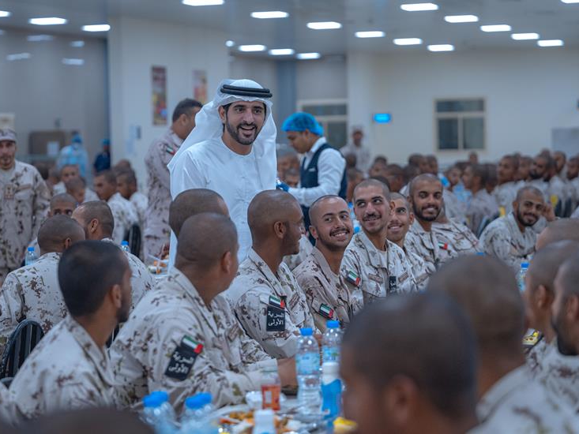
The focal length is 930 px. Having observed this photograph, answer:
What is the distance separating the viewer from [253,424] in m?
3.06

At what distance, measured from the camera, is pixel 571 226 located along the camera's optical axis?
435 cm

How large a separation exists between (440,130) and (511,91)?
6.87 ft

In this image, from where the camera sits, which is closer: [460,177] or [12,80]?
[460,177]

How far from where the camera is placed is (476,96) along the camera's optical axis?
2445cm

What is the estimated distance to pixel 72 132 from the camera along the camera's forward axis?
19.8 meters

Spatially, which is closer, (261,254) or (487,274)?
(487,274)

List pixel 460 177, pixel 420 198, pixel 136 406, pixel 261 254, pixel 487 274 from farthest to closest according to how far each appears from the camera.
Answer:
pixel 460 177 → pixel 420 198 → pixel 261 254 → pixel 136 406 → pixel 487 274

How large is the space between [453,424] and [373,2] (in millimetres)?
13076

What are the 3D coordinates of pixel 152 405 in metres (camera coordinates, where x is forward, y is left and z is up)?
(2.82, 0.42, -0.58)

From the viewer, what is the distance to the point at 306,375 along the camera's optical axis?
346cm

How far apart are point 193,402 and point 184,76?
14.5 meters

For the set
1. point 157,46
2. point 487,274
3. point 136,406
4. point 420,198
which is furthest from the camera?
point 157,46

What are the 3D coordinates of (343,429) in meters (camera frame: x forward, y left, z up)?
(2.99, -0.17, -0.68)

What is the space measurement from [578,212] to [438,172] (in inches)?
249

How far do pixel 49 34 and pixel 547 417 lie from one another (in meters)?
18.1

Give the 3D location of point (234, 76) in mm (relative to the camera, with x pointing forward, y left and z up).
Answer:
(23573, 1410, 3596)

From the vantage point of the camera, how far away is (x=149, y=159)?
7805 mm

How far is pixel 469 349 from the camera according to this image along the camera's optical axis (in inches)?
75.3

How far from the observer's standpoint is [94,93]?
20493 mm

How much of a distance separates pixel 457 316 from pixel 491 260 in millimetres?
753

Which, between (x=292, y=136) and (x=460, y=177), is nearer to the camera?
(x=292, y=136)

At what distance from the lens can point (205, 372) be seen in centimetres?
327
